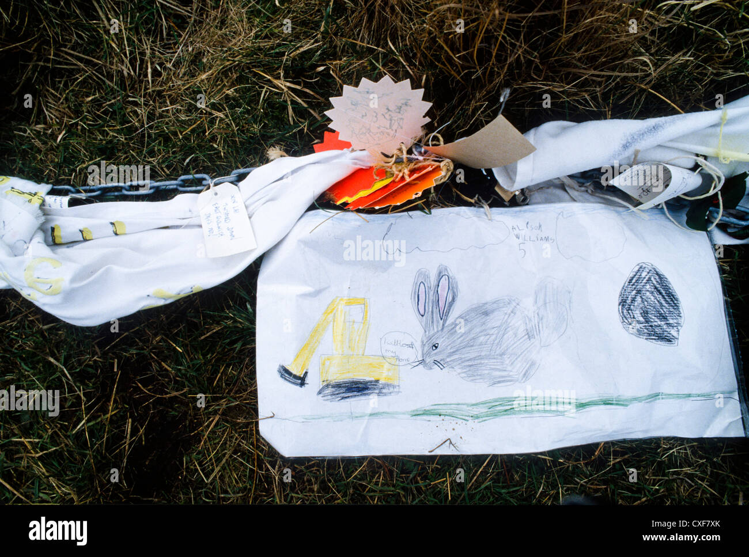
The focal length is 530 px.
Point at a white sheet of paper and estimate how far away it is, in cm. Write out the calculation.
Position in the image: (493, 331)
Edge pixels: (257, 334), (725, 331)
Span in pixels = √((725 - 257)² + (334 - 331)²) = 468 px
True span ≈ 45.9 cm
Depth = focal length × true span / span in pixels = 530 × 45.9 / 468 = 52.0 cm
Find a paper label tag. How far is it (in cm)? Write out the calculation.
Position in the image: (656, 182)
Edge pixels: (612, 184), (701, 180)
Span in pixels = √((701 - 612)² + (184 - 180)²) = 89 px
True span ≈ 8.5 cm
Depth = focal length × true span / span in pixels = 530 × 8.5 / 89 = 50.6 cm
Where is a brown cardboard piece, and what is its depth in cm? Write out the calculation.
Position in the image: (487, 146)
Edge pixels: (426, 147), (529, 141)
Span in pixels = √((529 - 426)² + (147 - 141)²) = 103 px
True span ≈ 9.1 cm
Depth = focal length × true span / span in pixels = 530 × 9.1 / 103 = 46.8 cm
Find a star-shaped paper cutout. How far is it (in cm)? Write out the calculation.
Position in the image: (379, 114)
Edge pixels: (330, 118), (428, 109)
Span in pixels = √((428 - 330)² + (118 - 109)²) = 98 px
True span ≈ 8.7 cm
Depth = focal length × true span / span in pixels = 530 × 8.7 / 98 = 47.1 cm
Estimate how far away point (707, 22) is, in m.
0.586
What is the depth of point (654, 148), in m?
0.515
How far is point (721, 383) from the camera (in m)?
0.518
